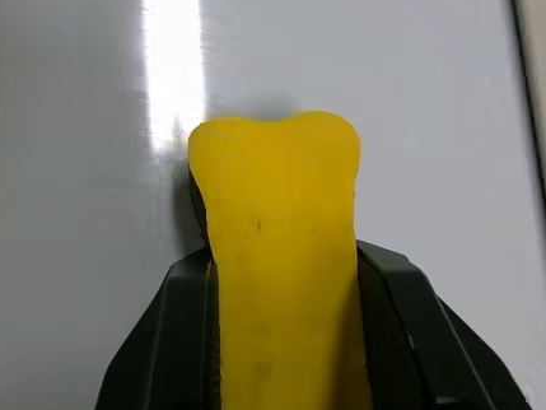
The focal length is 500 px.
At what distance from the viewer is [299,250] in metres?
0.089

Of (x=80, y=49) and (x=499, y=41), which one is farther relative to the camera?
(x=499, y=41)

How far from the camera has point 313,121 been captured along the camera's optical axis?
0.316ft

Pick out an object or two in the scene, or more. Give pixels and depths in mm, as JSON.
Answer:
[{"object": "eraser", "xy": [279, 283], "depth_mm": 87}]

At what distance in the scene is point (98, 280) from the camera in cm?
11.1

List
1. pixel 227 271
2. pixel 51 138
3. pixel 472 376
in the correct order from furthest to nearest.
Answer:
pixel 51 138, pixel 227 271, pixel 472 376

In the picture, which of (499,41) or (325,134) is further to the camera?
(499,41)

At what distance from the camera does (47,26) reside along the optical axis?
0.114m

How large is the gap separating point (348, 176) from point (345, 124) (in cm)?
1.1

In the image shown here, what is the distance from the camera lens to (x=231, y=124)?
0.095 m

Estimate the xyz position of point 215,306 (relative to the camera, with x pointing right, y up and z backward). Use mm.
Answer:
(-9, -16, -79)

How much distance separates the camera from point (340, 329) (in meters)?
0.086

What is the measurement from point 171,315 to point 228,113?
67mm

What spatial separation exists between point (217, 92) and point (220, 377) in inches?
2.87

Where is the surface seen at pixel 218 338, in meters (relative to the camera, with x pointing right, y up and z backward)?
(-0.009, -0.021, -0.077)

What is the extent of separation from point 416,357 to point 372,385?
1.8 cm

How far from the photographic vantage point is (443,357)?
67mm

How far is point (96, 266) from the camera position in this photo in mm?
111
